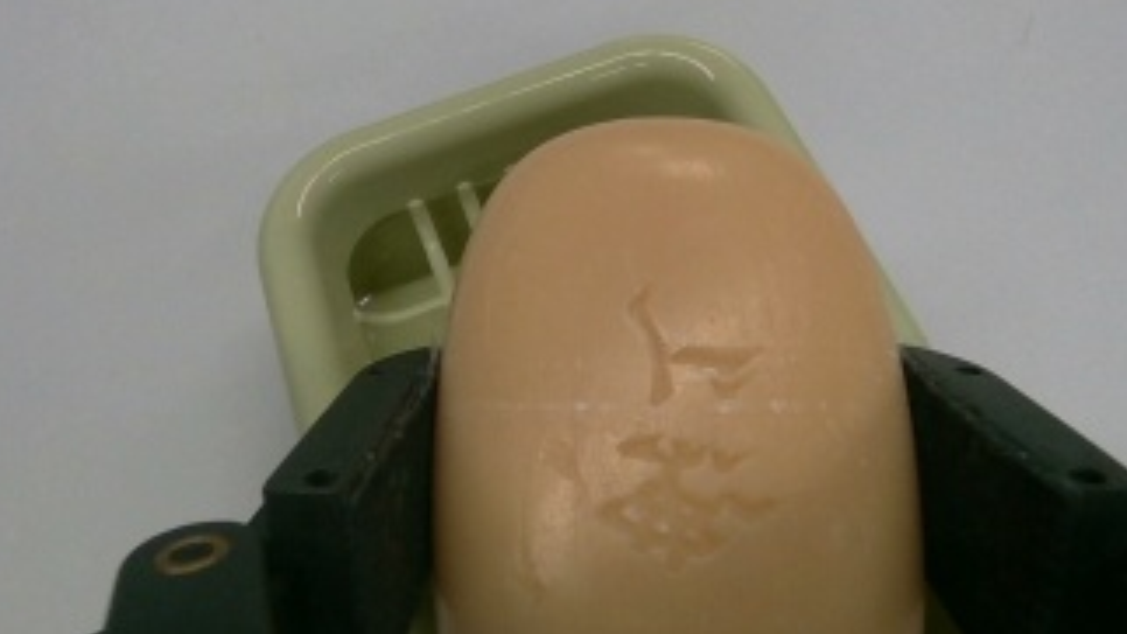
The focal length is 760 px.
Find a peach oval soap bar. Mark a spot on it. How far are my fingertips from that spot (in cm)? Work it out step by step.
Where the fingertips would meet: at (653, 408), depth ~ 11.4 cm
Peach oval soap bar: at (677, 551), depth ~ 7.0 cm
Ahead = object depth - fingertip depth = 7.0 - 11.4 = -4.4 cm
Right of the fingertips ~ -0.1 cm
Down from the fingertips ~ 1.1 cm
Straight-line distance = sqrt(ahead**2 + right**2 + down**2) = sqrt((-4.4)**2 + (-0.1)**2 + 1.1**2) = 4.5 cm
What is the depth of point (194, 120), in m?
0.161
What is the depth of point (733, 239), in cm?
8.2
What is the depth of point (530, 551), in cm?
7.1
